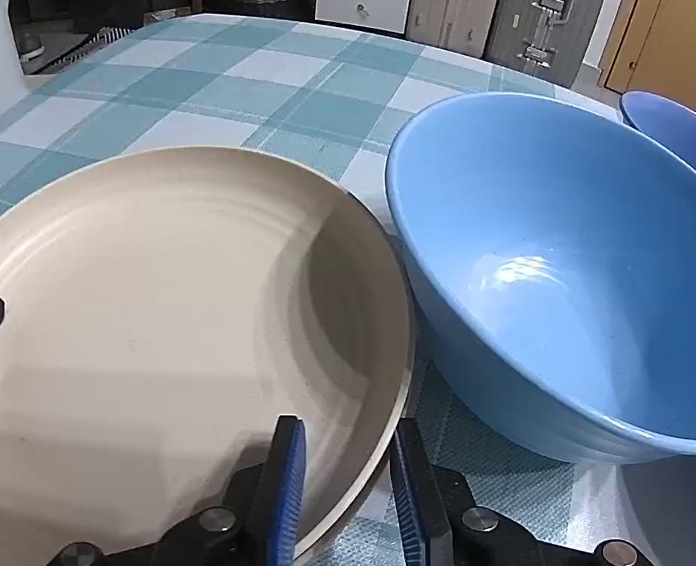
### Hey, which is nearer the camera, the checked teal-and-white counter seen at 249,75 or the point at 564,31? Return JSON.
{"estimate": "checked teal-and-white counter seen at 249,75"}

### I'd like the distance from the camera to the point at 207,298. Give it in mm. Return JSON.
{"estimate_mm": 187}

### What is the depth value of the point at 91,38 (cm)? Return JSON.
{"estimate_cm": 183.5}

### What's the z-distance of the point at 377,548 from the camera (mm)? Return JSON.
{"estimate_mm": 150}

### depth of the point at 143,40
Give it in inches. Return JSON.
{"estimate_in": 17.8}

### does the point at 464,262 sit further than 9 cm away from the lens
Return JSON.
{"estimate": true}

